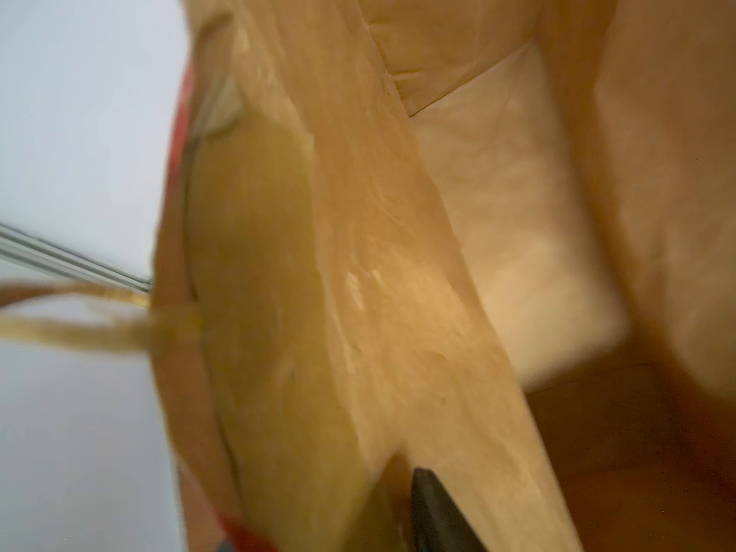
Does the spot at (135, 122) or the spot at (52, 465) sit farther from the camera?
The spot at (135, 122)
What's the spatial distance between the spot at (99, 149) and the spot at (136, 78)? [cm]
11.8 cm
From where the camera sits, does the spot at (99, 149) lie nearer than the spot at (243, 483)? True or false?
False
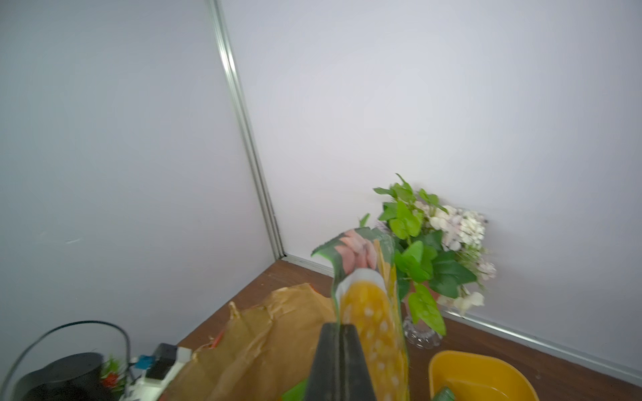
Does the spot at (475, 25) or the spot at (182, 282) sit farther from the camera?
The spot at (182, 282)
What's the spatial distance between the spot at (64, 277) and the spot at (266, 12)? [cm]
72.9 cm
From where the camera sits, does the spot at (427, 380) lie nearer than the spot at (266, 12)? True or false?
True
